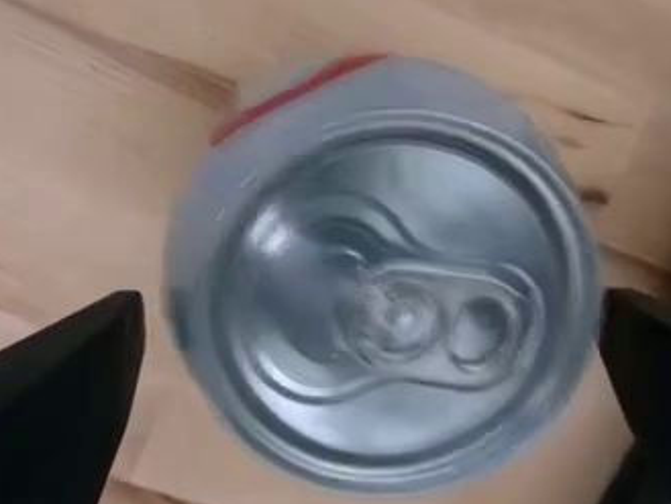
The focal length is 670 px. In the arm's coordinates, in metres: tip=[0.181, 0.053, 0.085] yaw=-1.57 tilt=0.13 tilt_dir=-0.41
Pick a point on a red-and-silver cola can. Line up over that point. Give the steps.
Red-and-silver cola can: at (380, 303)
Where the gripper would land: (381, 313)
Gap right in the image ≈ -0.004 m
Gap up in the image ≈ 0.011 m
Image right, in the arm's axes = (cos(yaw), sin(yaw)) = (cos(-1.57), sin(-1.57)) = (0.001, -1.000)
Image up, in the arm's axes = (-sin(yaw), cos(yaw)) = (1.000, 0.001)
Move = gap right × image right + gap up × image up = -0.004 × (0.001, -1.000) + 0.011 × (1.000, 0.001) = (0.011, 0.004) m
Target = tip + move = (0.181, 0.053) + (0.011, 0.004) = (0.192, 0.057) m
Distance to move = √(0.011² + 0.004²) = 0.012 m
Lined up already (within 0.02 m)? 0.012 < 0.02, so yes
